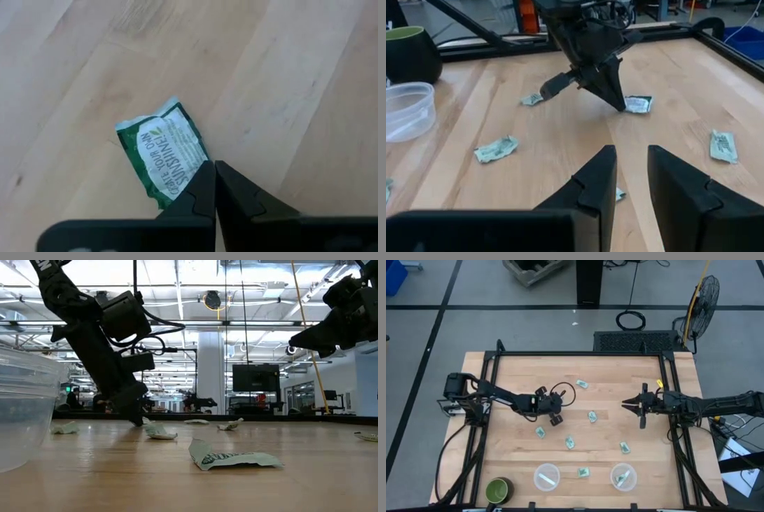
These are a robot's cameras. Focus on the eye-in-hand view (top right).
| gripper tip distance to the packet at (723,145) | 0.274 m |
